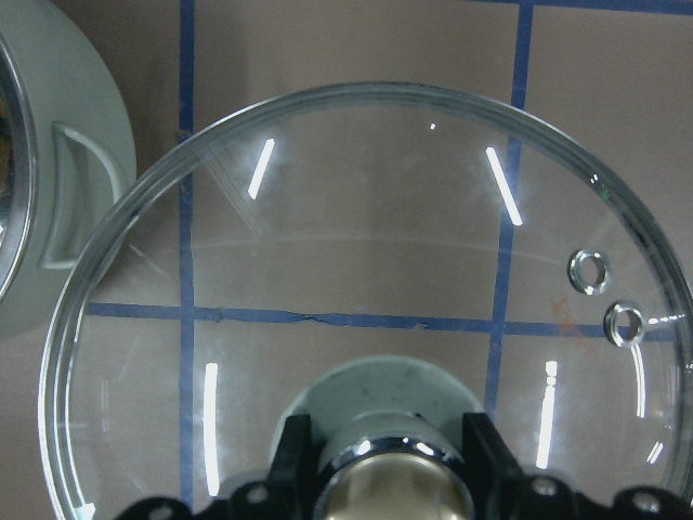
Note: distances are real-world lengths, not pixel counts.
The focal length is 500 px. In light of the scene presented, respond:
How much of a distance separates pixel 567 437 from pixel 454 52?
28.5 cm

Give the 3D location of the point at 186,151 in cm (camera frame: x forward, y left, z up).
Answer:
(18.2, 5.8, 3.9)

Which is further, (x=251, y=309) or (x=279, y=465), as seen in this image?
(x=251, y=309)

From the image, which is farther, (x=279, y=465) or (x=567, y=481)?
(x=567, y=481)

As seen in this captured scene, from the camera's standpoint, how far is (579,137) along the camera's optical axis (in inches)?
14.39

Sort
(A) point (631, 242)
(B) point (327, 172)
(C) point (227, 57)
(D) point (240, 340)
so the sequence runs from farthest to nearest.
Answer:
(D) point (240, 340), (C) point (227, 57), (B) point (327, 172), (A) point (631, 242)

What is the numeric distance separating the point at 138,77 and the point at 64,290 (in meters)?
0.229

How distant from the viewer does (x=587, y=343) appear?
1.175 feet

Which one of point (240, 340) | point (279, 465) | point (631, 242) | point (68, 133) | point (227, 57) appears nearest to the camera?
point (279, 465)

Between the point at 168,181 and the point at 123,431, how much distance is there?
25.5 cm

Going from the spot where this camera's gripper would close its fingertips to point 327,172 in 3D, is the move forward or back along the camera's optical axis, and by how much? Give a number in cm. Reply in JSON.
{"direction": "forward", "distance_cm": 15.8}

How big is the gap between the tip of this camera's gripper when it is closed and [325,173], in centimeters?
19.6

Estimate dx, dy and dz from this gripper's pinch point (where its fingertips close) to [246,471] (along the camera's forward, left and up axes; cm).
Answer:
(20.1, 8.5, -9.4)

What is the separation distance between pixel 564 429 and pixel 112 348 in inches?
13.00

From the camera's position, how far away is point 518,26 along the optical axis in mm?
353

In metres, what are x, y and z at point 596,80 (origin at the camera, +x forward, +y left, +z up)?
(0.359, -0.177, 0.128)

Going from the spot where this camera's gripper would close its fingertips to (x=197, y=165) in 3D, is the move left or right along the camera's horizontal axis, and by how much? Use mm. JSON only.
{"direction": "left", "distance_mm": 67}

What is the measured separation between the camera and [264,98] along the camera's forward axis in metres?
0.359

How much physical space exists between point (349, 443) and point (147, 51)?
32.9 cm

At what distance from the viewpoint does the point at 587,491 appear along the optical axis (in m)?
0.362

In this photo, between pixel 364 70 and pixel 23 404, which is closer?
pixel 364 70

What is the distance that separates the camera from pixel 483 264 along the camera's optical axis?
380 mm

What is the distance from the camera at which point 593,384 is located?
1.168ft

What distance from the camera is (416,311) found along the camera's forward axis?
38.6cm

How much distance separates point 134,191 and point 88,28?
23.6 cm

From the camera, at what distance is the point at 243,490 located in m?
0.111

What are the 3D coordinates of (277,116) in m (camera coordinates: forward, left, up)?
(0.184, 0.026, 0.052)
